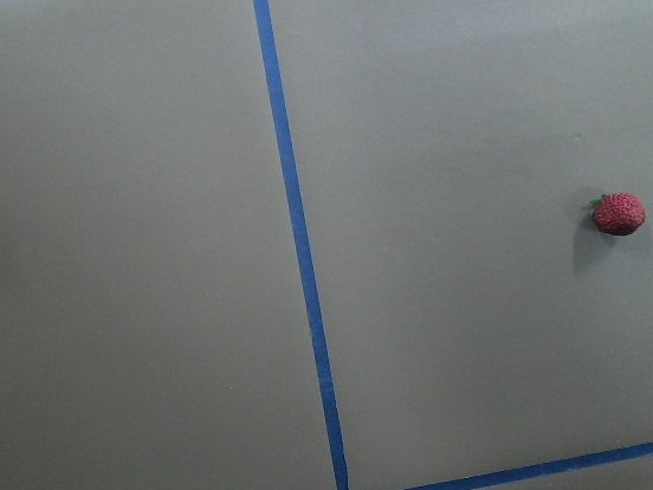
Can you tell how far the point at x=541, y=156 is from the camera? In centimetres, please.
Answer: 39.6 cm
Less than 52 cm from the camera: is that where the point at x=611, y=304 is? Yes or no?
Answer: yes
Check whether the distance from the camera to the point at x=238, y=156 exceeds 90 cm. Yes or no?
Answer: no
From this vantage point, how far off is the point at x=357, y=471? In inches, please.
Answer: 15.6 in
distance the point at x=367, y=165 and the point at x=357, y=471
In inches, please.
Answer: 8.7 in
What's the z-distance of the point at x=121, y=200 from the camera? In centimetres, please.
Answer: 37.7 cm
